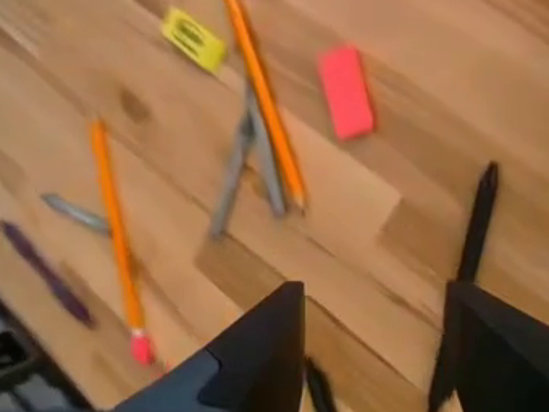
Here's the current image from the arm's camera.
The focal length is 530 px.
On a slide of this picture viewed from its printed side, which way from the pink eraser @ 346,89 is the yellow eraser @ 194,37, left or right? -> left
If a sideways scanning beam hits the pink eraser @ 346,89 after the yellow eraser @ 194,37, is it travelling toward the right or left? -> right
